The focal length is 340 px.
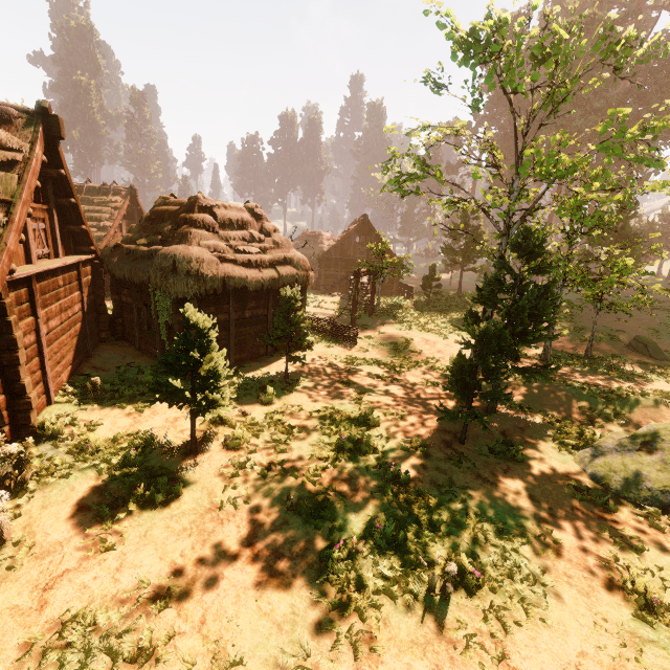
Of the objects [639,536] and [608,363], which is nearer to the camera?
[639,536]

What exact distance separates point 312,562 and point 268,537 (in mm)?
964

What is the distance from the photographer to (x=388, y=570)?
5.73 m

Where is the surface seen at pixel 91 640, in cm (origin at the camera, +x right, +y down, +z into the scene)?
(-326, 408, 448)

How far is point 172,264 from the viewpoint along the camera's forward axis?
11.2m

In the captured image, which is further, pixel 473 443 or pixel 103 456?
pixel 473 443

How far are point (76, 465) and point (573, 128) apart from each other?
5063 cm

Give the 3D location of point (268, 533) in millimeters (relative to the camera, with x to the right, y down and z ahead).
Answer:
(-1254, 3743, 6320)

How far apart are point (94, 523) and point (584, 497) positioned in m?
10.5

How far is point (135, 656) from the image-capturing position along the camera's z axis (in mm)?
4309

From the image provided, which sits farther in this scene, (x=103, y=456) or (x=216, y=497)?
(x=103, y=456)

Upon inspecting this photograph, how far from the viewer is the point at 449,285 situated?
44531 mm

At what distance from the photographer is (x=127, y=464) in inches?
303

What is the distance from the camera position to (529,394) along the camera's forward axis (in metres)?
13.2

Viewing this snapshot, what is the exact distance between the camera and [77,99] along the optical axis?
230 ft

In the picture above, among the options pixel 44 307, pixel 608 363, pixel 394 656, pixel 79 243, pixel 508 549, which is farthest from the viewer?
pixel 608 363

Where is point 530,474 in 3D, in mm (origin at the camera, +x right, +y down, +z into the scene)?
(5004, 3582, 8586)

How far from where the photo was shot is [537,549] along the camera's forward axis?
639 centimetres

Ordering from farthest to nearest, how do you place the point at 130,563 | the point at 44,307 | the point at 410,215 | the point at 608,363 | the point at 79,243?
the point at 410,215, the point at 608,363, the point at 79,243, the point at 44,307, the point at 130,563

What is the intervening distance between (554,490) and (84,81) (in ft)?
330

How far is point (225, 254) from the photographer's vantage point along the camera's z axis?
1239cm

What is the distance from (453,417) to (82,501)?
8.76 m

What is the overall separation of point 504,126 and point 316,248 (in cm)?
3326
